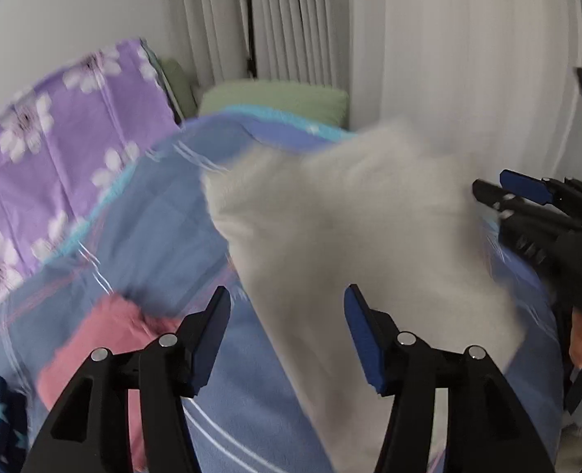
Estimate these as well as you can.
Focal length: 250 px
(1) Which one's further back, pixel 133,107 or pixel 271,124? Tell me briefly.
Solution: That's pixel 133,107.
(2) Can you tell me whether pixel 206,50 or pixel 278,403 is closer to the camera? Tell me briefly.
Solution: The closer one is pixel 278,403.
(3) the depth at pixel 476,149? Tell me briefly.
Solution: The depth is 22.1 inches.
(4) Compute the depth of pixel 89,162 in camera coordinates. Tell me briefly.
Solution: It's about 23.2 inches away.
